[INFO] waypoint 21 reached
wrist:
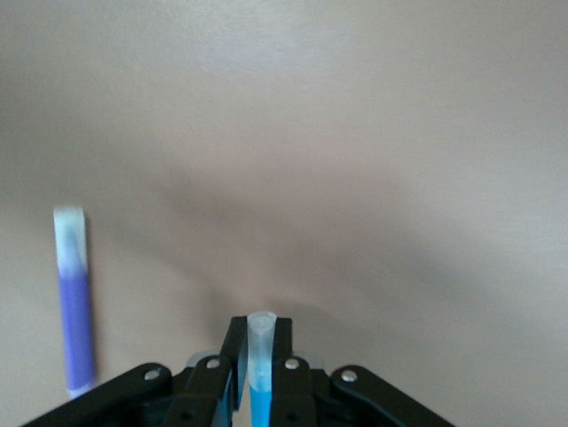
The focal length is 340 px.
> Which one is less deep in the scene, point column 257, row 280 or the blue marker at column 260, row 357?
The blue marker at column 260, row 357.
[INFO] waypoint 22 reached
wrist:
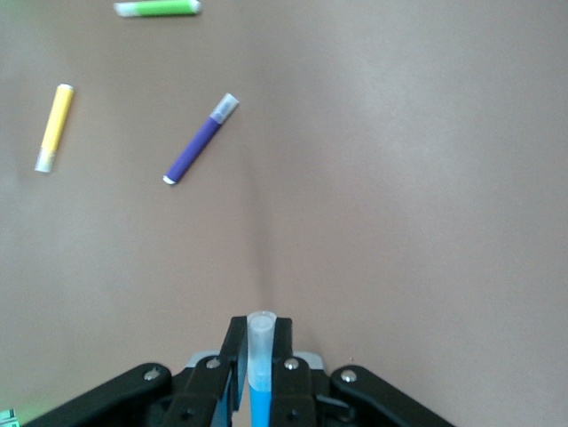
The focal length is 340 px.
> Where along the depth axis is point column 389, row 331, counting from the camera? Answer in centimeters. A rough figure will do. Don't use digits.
Thirty-three centimetres.
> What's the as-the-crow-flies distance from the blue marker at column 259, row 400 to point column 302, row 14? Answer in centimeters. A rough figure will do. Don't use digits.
Thirty-nine centimetres.
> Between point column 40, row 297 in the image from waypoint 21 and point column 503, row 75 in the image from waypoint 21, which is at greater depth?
Point column 40, row 297 in the image from waypoint 21.
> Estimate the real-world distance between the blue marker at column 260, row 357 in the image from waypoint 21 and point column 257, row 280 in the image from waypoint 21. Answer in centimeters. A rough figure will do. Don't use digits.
Six centimetres.
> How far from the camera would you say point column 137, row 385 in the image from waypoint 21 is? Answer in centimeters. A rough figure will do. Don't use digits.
Eleven centimetres.
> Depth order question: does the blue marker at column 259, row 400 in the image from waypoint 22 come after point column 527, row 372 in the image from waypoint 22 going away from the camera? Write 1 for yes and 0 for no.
0
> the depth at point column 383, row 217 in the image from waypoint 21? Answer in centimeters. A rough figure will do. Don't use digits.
Nineteen centimetres.
